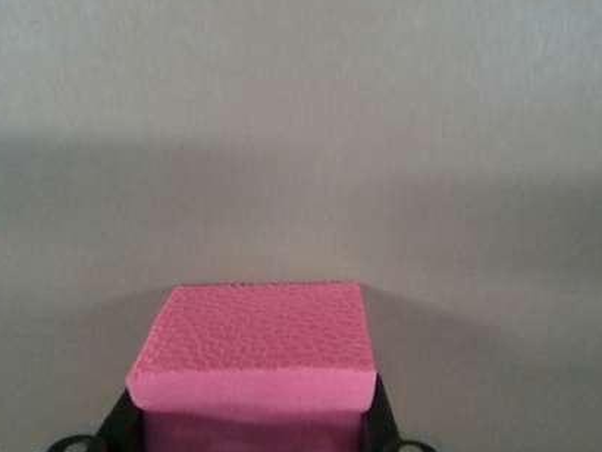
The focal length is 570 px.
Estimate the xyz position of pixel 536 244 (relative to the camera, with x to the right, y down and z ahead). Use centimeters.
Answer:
(7.4, 0.6, 18.0)

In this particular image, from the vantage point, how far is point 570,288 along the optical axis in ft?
0.598

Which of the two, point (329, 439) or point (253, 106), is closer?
point (329, 439)

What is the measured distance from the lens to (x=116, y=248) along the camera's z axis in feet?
0.607

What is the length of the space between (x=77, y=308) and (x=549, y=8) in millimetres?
176

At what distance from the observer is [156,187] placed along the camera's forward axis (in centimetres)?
18.0

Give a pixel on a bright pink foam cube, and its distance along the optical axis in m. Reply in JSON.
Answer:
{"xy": [251, 391], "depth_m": 0.125}

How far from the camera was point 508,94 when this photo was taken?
170mm

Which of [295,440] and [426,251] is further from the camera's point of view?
[426,251]

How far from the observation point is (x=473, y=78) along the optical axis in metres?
0.170

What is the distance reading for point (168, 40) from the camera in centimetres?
17.0

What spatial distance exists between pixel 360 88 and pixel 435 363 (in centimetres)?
9.2

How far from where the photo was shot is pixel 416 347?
188mm

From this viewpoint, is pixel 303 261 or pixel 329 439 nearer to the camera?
pixel 329 439

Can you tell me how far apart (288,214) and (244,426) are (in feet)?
0.238

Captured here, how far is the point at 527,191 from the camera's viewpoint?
0.578ft

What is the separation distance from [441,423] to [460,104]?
105 mm

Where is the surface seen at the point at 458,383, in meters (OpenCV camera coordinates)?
(0.052, 0.052, 0.191)
